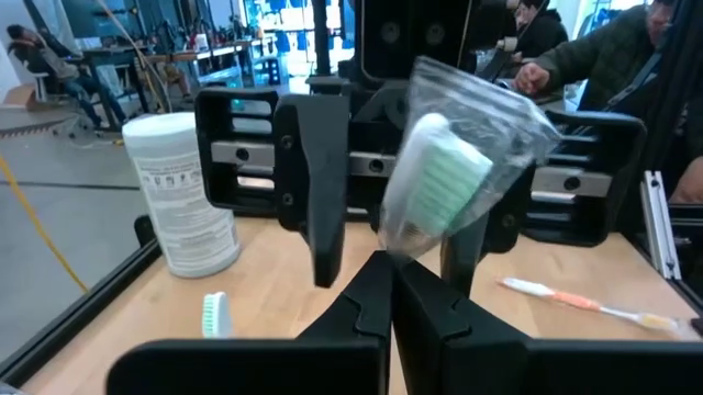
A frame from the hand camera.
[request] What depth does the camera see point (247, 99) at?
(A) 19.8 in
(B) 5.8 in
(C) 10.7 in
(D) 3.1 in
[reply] B
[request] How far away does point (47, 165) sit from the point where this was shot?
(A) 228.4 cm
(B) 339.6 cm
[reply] B
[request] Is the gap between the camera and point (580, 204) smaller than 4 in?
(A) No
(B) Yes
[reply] A
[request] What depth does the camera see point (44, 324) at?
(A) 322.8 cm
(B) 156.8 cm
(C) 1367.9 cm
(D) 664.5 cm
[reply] B
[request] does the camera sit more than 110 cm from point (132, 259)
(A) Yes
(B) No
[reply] B
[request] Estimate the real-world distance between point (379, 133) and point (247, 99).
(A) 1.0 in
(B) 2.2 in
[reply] B
